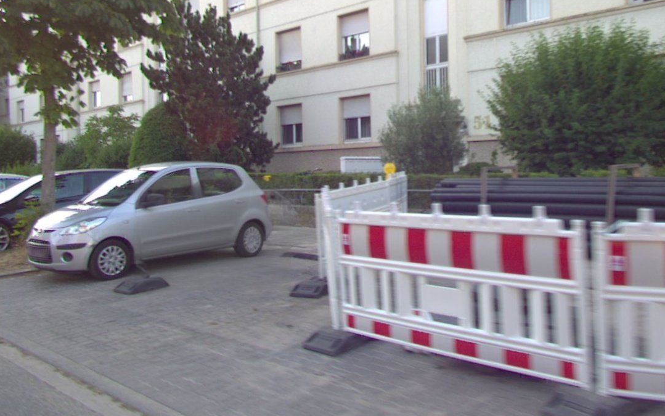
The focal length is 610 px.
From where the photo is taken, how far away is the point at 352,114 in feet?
73.9

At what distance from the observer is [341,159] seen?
74.7ft

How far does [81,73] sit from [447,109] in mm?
7404

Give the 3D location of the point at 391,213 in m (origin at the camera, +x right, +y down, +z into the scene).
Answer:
(0.89, 0.08, 9.08)

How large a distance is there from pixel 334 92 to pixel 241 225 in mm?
14364

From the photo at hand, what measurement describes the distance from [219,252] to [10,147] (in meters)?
36.4

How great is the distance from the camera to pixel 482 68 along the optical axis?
18.1 metres

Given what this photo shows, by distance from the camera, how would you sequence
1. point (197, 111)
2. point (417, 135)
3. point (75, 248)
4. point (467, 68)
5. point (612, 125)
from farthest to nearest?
point (197, 111)
point (467, 68)
point (417, 135)
point (612, 125)
point (75, 248)

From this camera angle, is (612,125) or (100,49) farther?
(100,49)

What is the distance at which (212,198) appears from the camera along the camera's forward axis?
880cm

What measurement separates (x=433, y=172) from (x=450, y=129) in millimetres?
1020

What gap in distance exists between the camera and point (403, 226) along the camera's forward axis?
4.47m

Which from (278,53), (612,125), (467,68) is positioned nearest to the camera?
(612,125)

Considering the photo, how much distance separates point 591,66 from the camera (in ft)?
33.3

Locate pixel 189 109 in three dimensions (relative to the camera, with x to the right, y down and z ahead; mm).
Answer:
(-4743, -3210, 20840)

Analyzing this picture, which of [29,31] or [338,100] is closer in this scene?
[29,31]

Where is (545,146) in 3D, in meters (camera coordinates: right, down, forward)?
(3.82, -1.06, 10.71)

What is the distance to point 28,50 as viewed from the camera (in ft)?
34.7

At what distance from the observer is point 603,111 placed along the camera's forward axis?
32.8 feet

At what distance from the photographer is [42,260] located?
8.96 meters

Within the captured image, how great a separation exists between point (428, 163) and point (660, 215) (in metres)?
6.49

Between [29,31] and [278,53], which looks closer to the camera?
[29,31]

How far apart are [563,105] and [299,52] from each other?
51.6 ft
